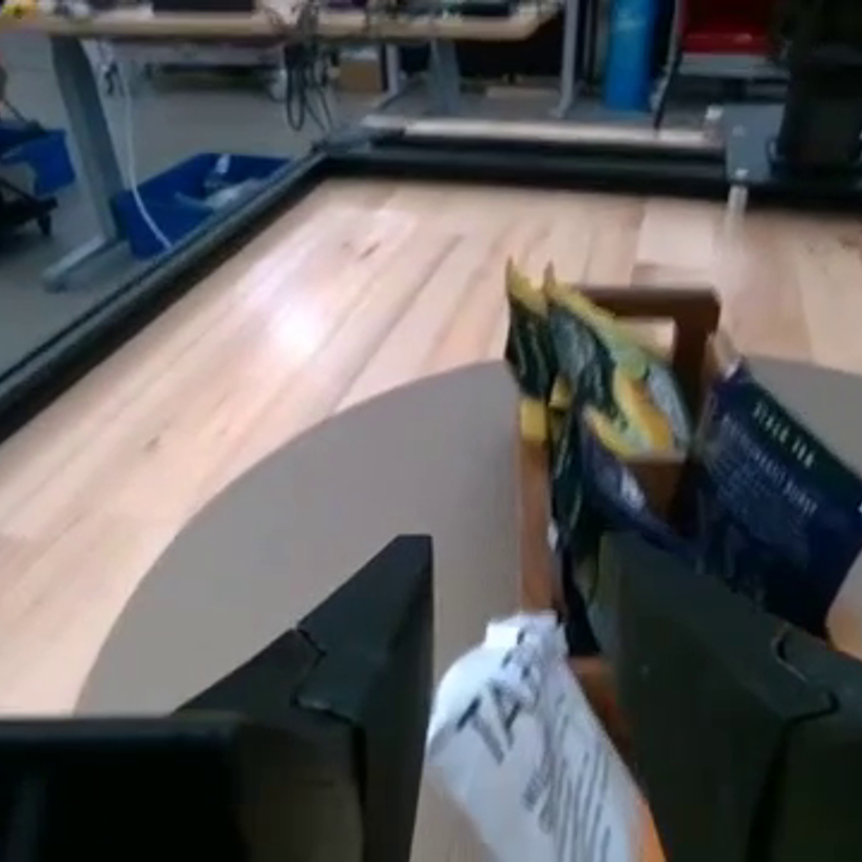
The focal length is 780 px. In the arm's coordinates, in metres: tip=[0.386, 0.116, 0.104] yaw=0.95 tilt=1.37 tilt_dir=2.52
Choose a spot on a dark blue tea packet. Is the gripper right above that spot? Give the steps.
Dark blue tea packet: pixel (786, 516)
Spot straight below the gripper: (516, 755)
Gap right in the image ≈ 0.067 m
Gap up in the image ≈ 0.060 m
Image right, in the arm's axes = (cos(yaw), sin(yaw)) = (cos(0.95), sin(0.95)) = (0.582, 0.813)
Image up, in the arm's axes = (-sin(yaw), cos(yaw)) = (-0.813, 0.582)
Move = gap right × image right + gap up × image up = 0.067 × (0.582, 0.813) + 0.060 × (-0.813, 0.582) = (-0.010, 0.089) m
New position = tip + move = (0.386, 0.116) + (-0.010, 0.089) = (0.376, 0.205) m
Distance to move = √((-0.010)² + 0.089²) = 0.090 m
Lined up (within 0.02 m)? 0.090 ≥ 0.02, so no
